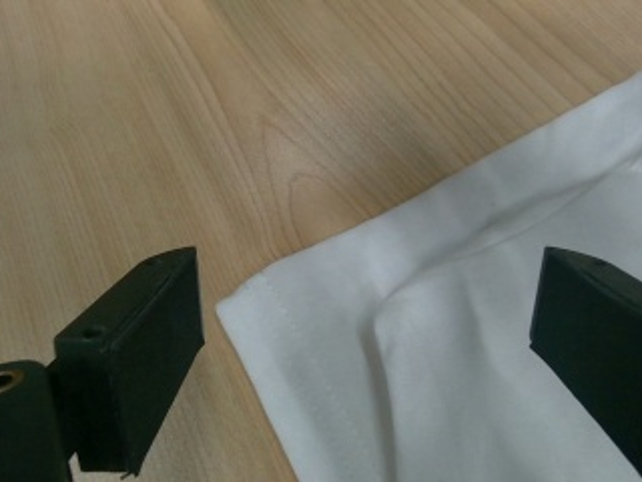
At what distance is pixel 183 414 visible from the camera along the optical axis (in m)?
0.13

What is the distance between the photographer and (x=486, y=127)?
0.17 meters

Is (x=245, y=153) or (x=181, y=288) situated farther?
(x=245, y=153)

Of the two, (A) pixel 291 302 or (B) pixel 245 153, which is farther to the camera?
(B) pixel 245 153

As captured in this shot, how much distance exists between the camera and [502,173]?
6.27 inches

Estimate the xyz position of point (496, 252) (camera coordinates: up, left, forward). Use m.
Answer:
(-0.004, -0.060, 0.146)

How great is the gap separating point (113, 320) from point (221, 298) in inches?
3.06

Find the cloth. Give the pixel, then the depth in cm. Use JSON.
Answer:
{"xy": [510, 250], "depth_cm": 14.6}

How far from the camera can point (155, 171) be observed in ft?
0.55

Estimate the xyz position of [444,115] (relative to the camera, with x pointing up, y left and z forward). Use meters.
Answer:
(0.050, -0.049, 0.173)

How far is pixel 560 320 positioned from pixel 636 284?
16 millimetres

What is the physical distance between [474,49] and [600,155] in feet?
0.23

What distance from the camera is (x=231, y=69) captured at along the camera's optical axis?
190 mm

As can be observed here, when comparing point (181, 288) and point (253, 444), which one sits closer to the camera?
point (181, 288)

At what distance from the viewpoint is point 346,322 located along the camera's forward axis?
5.48 inches

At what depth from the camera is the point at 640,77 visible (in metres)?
0.18

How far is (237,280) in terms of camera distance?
0.15 meters

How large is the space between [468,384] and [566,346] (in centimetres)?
5.0
